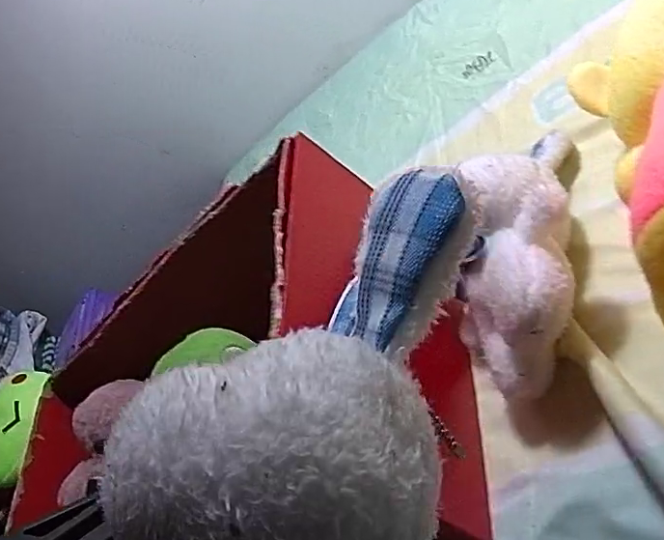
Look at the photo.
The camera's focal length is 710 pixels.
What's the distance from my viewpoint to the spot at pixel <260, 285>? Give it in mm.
434mm
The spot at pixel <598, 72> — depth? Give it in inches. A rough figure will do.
13in
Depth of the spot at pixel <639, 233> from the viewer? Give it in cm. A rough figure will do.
24cm
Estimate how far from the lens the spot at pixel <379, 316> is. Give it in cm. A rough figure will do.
16cm
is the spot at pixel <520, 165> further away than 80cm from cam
no
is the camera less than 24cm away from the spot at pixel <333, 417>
yes
